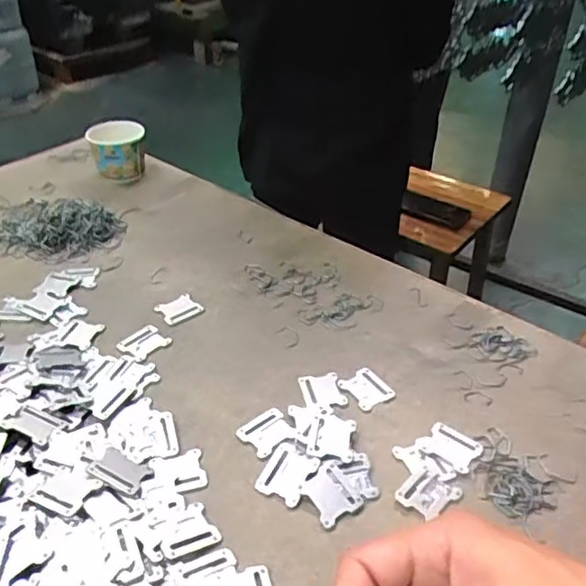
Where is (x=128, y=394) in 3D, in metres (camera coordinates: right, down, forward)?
(-0.175, 0.108, 0.654)

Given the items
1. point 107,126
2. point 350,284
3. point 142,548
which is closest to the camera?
point 142,548

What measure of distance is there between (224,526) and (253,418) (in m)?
0.125

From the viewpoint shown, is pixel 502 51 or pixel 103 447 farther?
pixel 502 51

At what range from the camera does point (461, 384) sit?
0.684 meters

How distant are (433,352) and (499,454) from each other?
0.525 ft

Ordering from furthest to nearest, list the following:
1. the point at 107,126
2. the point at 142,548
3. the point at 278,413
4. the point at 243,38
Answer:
the point at 243,38 > the point at 107,126 > the point at 278,413 > the point at 142,548

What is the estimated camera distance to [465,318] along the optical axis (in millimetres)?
768

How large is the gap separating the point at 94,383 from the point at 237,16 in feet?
2.549

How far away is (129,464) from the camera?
22.81 inches

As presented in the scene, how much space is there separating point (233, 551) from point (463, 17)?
1.235 meters

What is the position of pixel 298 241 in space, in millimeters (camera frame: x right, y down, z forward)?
(9, -76, 900)

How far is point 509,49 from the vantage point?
150.7cm

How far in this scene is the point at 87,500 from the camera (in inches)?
20.89

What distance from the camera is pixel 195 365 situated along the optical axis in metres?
0.693

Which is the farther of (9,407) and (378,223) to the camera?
(378,223)

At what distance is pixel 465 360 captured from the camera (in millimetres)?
719

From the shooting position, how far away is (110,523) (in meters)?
0.515

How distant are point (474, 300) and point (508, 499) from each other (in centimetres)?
29.0

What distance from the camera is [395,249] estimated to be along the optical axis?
1296mm

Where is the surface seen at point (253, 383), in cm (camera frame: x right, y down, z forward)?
(-4.3, 10.0, 68.0)

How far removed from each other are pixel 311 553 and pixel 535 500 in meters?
0.213

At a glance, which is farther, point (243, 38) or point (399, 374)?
point (243, 38)
